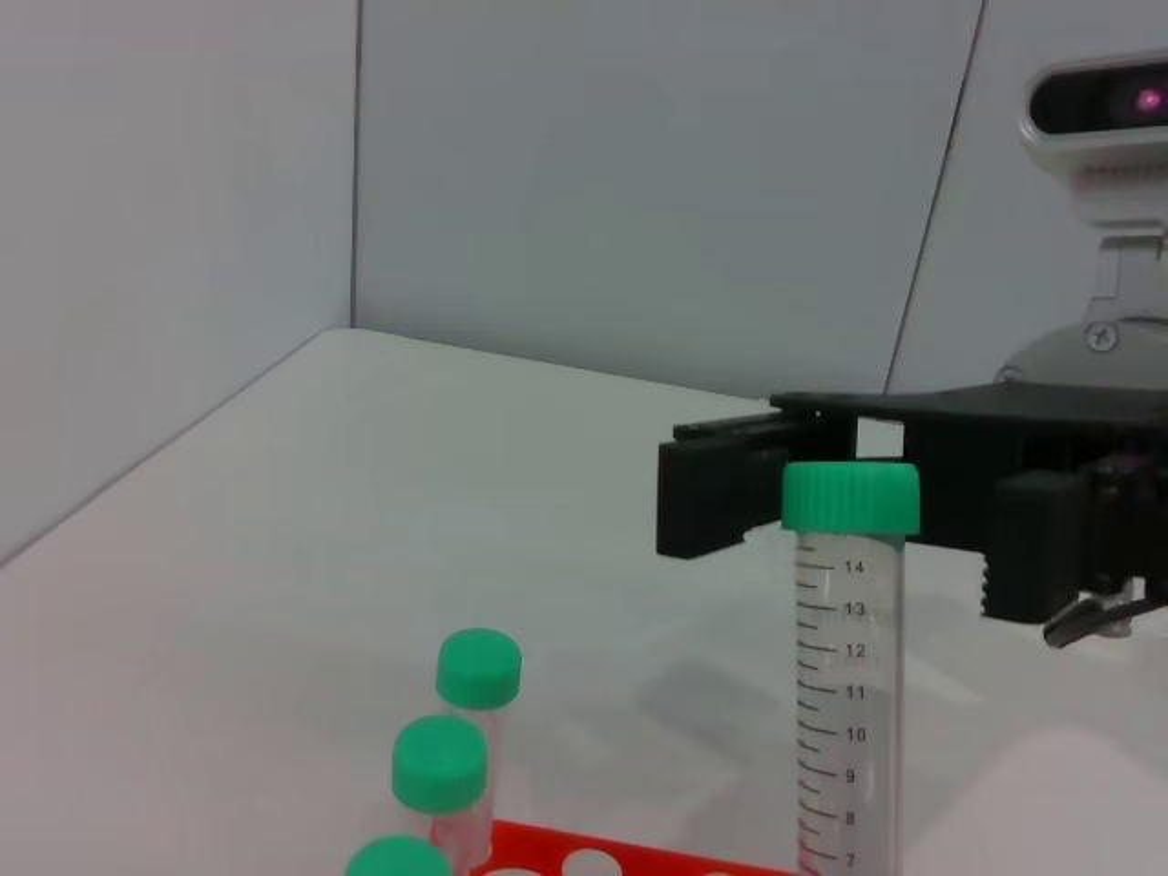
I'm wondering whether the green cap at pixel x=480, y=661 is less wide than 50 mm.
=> Yes
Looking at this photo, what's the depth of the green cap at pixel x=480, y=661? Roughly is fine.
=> 27 cm
